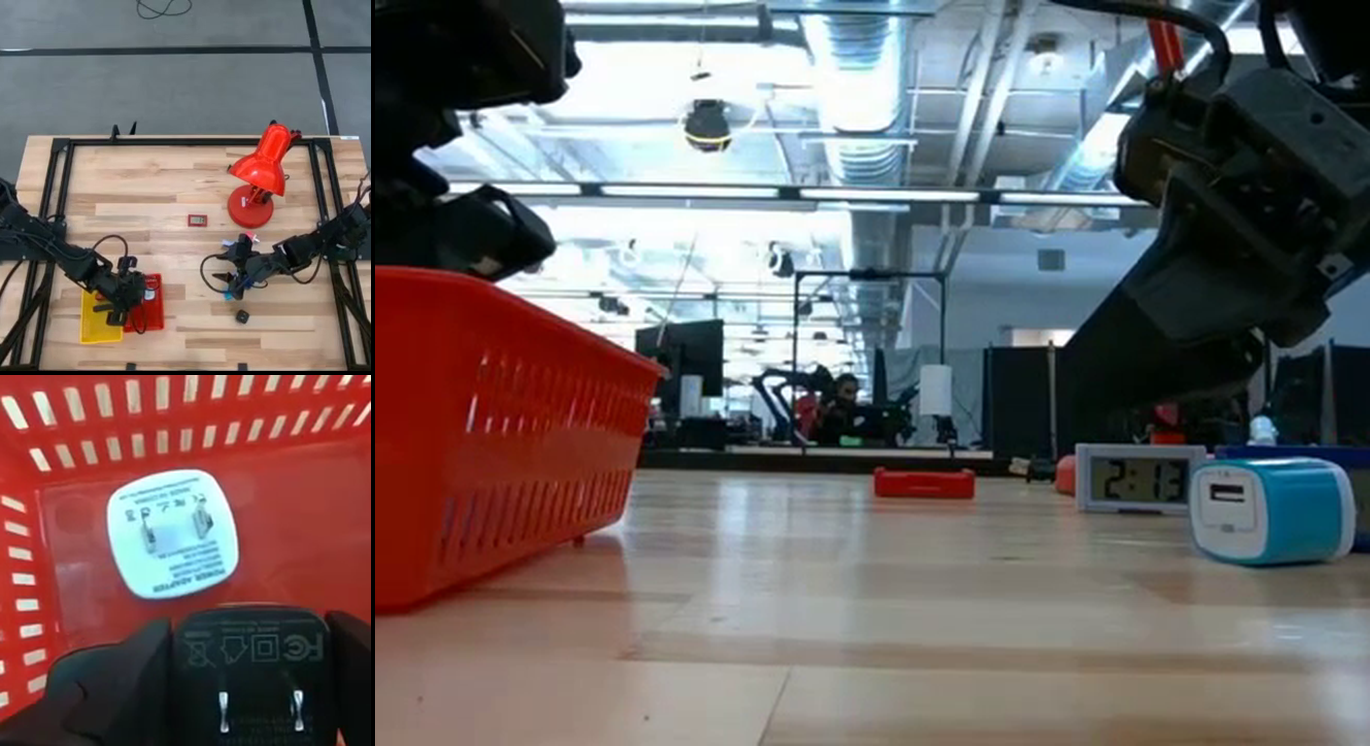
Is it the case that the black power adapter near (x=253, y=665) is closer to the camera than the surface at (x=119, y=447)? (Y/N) Y.
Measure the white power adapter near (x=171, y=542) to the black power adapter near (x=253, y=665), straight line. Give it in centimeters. approx 3.7 cm
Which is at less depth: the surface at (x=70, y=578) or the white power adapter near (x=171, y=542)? The white power adapter near (x=171, y=542) is in front.
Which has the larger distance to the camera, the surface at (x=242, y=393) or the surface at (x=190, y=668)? The surface at (x=242, y=393) is the more distant one.
